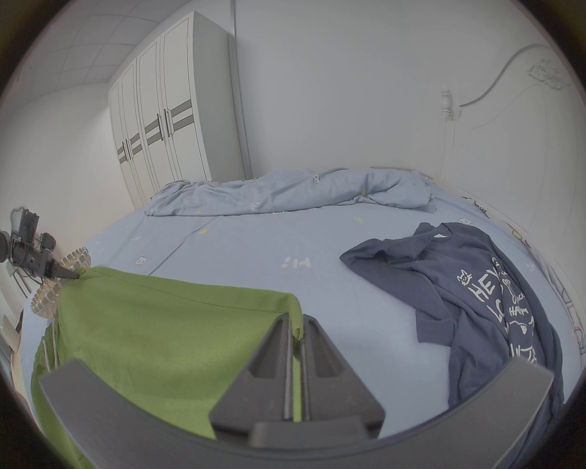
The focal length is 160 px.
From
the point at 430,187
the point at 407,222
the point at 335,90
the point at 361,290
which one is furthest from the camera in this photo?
the point at 335,90

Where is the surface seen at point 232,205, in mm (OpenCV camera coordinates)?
(-212, -102, 534)

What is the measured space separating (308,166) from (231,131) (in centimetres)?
78.0

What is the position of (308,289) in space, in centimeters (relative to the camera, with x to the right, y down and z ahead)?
(2.3, 8.1, 22.8)

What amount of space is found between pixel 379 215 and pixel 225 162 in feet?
4.178

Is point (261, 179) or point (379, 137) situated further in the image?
point (379, 137)

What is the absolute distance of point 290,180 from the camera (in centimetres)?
58.4

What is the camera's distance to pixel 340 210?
1.531ft

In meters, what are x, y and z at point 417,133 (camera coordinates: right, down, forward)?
(1.044, -0.849, 0.988)

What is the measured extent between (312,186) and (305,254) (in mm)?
290

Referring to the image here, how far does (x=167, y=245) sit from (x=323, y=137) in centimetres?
134.2

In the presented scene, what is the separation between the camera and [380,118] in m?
1.025

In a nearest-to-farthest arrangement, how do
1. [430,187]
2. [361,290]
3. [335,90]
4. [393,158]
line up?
[361,290] → [430,187] → [335,90] → [393,158]

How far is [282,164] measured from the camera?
1.420 meters

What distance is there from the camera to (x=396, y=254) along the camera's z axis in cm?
21.3

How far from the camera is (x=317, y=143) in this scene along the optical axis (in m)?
1.255

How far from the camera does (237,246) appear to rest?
0.345 m

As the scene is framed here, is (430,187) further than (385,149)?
No

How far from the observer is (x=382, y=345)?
142 millimetres

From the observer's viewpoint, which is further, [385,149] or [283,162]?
[283,162]

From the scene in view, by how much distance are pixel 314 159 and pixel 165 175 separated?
4.527ft

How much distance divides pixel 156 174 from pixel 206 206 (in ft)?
4.220

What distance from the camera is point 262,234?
1.261 feet
